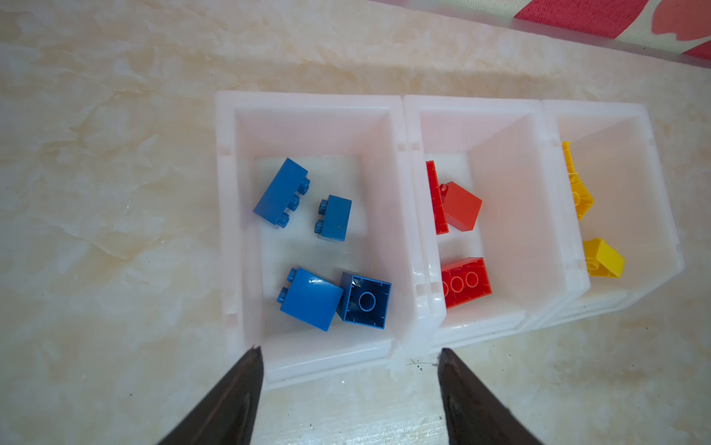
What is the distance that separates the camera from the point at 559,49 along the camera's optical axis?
326mm

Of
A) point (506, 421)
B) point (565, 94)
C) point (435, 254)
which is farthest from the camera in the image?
point (565, 94)

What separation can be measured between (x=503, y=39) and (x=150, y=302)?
45.1 centimetres

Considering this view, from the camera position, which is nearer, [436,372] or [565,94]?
[436,372]

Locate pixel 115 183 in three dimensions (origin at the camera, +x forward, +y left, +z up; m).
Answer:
(0.199, 0.188, 0.025)

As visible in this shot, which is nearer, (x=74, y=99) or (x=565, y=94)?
(x=74, y=99)

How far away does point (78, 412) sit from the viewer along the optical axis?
17.5cm

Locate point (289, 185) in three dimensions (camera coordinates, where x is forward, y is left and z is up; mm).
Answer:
(195, 48, 23)

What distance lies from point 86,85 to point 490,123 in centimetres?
33.7

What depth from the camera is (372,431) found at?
215 mm

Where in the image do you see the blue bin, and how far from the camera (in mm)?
[308,103], 158 mm

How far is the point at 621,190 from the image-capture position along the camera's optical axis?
244 mm

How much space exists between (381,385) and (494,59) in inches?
14.16

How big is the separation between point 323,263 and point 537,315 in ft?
0.611

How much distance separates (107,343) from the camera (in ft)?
0.603

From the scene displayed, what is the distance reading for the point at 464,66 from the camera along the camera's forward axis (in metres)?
0.289

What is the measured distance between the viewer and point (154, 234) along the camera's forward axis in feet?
0.657

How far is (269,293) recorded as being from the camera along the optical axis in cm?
21.1
